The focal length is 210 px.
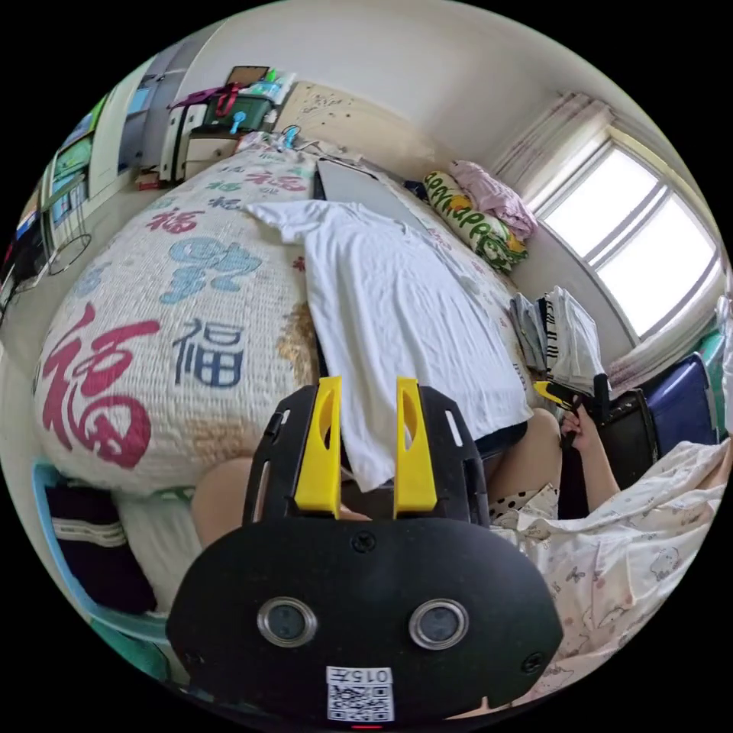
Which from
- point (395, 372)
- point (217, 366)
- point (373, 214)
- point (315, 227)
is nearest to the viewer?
point (217, 366)

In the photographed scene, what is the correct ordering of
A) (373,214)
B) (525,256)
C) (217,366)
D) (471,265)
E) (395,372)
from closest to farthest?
1. (217,366)
2. (395,372)
3. (373,214)
4. (471,265)
5. (525,256)

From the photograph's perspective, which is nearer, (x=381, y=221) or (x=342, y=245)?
(x=342, y=245)

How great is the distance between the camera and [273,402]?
0.764ft

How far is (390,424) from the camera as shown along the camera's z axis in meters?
0.290

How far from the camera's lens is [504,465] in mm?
548

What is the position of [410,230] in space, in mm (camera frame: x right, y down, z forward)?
(154, -559, 722)

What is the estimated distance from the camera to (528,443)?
50.8cm

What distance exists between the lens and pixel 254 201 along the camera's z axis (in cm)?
43.2

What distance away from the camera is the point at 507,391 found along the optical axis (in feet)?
1.666

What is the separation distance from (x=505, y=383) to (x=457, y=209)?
5.438ft

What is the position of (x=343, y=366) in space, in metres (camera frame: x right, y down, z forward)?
(-0.039, -0.010, 0.299)

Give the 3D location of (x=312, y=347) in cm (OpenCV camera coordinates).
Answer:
(-8.4, -3.8, 30.0)

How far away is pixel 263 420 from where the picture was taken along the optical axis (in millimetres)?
222

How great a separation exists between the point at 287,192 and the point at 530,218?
74.74 inches

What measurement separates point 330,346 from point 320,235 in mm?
311

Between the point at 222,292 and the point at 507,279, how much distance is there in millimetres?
2122

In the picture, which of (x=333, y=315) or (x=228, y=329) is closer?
(x=228, y=329)

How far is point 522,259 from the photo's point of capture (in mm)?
1519

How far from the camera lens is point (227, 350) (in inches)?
9.02

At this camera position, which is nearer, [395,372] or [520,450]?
[395,372]

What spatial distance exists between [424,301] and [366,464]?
0.389 metres

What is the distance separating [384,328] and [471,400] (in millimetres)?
226
